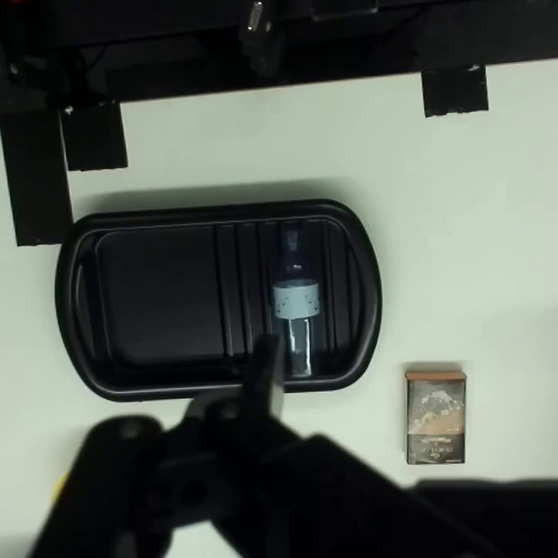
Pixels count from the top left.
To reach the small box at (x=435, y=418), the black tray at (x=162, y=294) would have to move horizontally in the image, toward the right.
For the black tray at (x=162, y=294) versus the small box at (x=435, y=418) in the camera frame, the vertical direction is up.
